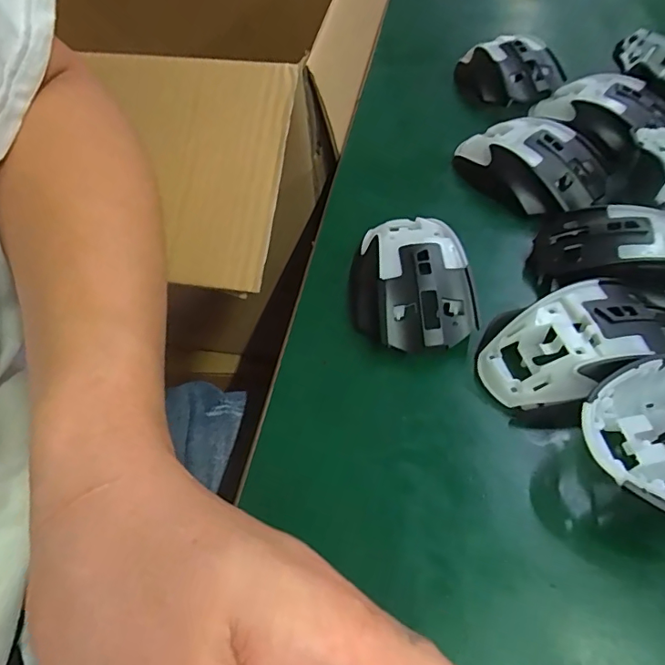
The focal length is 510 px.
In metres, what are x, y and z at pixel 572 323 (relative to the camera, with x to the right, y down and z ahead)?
(0.129, -0.005, 0.275)

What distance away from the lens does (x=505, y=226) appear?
14.50 inches

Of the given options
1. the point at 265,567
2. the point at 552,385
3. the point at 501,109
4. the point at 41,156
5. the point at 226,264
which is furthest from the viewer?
the point at 501,109

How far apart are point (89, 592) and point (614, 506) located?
23.4 centimetres

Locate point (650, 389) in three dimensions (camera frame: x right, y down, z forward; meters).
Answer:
(0.159, 0.028, 0.257)

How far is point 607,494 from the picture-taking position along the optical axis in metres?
0.25

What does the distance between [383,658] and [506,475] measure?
14.2 cm

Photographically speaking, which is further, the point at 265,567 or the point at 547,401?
the point at 547,401

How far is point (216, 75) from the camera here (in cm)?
39.1

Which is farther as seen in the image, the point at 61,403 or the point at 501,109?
the point at 501,109

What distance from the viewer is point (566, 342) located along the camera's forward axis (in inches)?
10.64

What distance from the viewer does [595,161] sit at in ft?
1.21

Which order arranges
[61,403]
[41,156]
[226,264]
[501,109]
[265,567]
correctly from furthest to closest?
[501,109]
[226,264]
[41,156]
[61,403]
[265,567]

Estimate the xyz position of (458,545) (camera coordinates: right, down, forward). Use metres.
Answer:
(0.058, 0.098, 0.237)

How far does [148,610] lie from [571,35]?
0.78 meters

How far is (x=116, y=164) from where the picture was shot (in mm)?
255

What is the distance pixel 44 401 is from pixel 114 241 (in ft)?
0.28

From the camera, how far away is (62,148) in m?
0.24

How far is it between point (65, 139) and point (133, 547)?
0.20 metres

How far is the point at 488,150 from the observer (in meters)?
0.38

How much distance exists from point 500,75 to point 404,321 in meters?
0.28

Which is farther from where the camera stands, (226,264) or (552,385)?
(226,264)

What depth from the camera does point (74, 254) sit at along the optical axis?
215 millimetres
